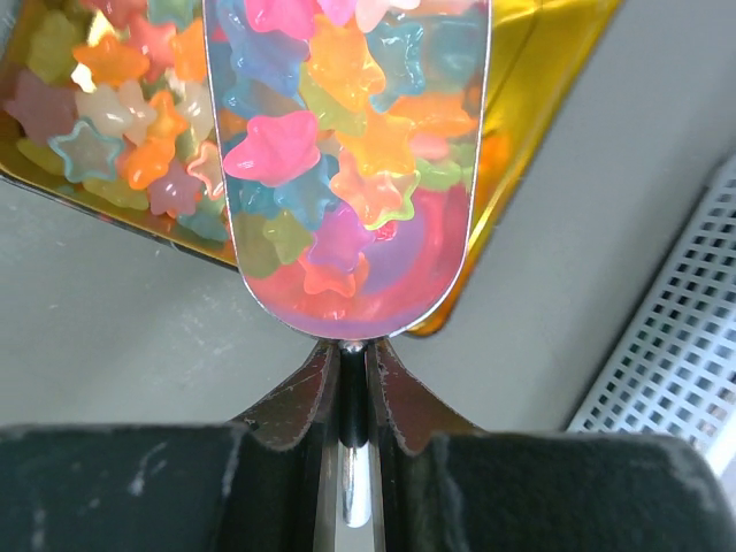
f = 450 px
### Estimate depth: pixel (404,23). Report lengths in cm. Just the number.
9.6

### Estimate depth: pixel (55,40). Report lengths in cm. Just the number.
14.3

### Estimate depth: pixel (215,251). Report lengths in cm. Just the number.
17.3

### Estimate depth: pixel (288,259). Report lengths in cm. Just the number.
11.2

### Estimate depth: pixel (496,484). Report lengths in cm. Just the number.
3.2

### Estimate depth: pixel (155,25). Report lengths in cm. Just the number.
15.6

